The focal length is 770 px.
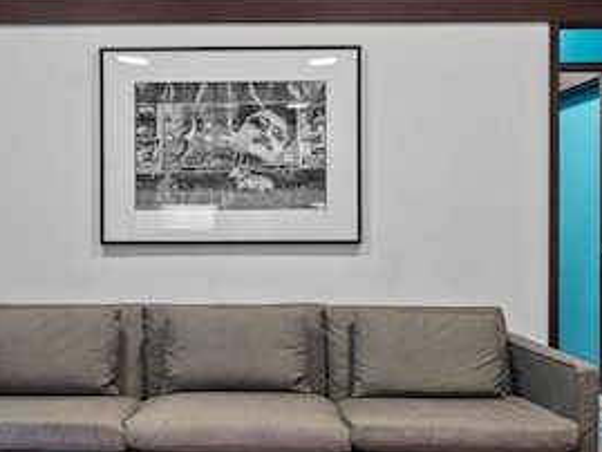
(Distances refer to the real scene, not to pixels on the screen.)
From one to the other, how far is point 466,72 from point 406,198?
700mm

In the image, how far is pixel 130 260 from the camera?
3.84m

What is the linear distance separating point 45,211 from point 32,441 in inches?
52.3

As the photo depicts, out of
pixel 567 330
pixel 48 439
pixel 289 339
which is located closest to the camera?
pixel 48 439

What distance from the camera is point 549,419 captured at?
313cm

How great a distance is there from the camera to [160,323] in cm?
360

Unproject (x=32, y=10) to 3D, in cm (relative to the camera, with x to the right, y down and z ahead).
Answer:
(-136, -110, 379)

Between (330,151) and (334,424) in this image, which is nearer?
(334,424)

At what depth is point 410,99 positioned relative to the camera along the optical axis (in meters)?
3.98

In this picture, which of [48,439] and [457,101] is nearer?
[48,439]

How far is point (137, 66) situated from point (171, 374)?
1.55 m

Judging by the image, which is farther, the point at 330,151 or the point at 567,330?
the point at 567,330

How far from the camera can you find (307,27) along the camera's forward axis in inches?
156

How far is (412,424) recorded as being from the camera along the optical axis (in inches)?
119

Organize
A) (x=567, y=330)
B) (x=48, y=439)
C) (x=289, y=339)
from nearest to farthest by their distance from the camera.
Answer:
(x=48, y=439)
(x=289, y=339)
(x=567, y=330)

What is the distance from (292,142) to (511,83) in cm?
115

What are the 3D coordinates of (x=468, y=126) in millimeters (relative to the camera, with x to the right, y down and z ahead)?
(827, -500, 4021)

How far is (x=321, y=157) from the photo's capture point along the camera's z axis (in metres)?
3.89

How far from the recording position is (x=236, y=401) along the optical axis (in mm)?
3229

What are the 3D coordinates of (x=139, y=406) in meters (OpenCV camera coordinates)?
(-0.69, 0.77, 3.23)

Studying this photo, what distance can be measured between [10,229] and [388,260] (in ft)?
6.31

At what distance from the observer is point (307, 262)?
3.92m

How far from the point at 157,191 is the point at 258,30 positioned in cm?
96
